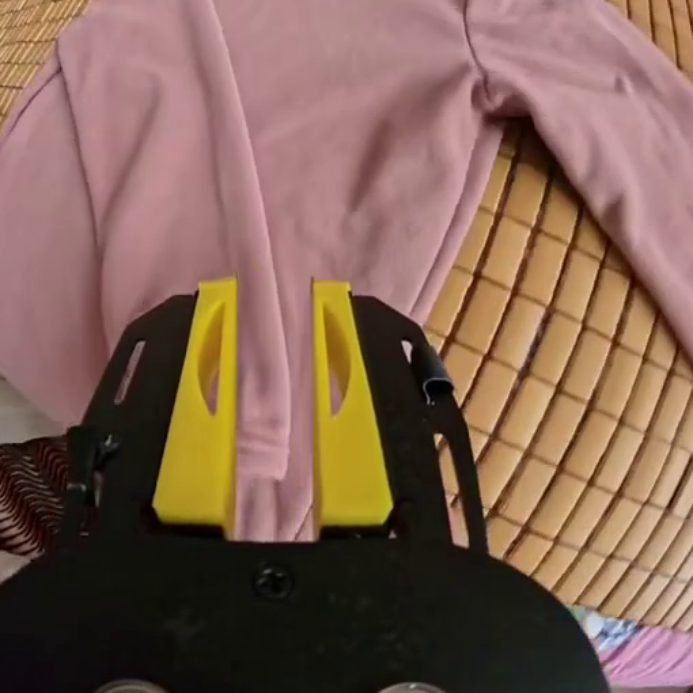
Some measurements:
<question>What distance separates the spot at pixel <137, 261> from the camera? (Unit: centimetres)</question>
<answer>24.0 centimetres.</answer>
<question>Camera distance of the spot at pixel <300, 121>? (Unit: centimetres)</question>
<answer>22.8 centimetres.</answer>
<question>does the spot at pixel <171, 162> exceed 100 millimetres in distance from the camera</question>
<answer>Yes.</answer>
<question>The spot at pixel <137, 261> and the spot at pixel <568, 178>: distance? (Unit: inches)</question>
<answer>11.7 inches.</answer>
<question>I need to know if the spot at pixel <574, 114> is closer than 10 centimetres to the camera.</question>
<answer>No.</answer>
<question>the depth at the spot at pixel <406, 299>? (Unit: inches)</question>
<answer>8.6 inches.</answer>
